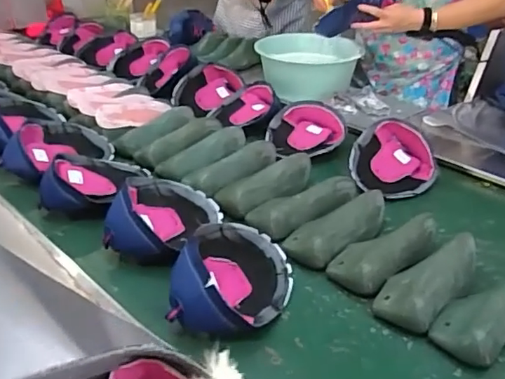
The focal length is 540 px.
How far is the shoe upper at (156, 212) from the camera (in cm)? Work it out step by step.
Edges: (105, 216), (223, 216)
Physical size ~ 20.2 cm
Size in pixels = 223 - 105 = 118 px
Distance from the camera = focal length * physical size / size in pixels = 540 * 20.2 / 118 = 92.4 cm
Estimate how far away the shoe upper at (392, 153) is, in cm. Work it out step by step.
Edges: (348, 166), (437, 166)
Physical size ~ 18.8 cm
Size in pixels = 437 - 348 = 89 px
Distance from the camera = focal length * physical size / size in pixels = 540 * 18.8 / 89 = 114.1 cm
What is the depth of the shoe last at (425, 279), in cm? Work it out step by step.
Edges: (384, 319), (473, 236)
Physical size ~ 18.4 cm
Size in pixels = sqrt((473 - 384)**2 + (319 - 236)**2) = 122 px
Distance from the camera = focal length * physical size / size in pixels = 540 * 18.4 / 122 = 81.4 cm
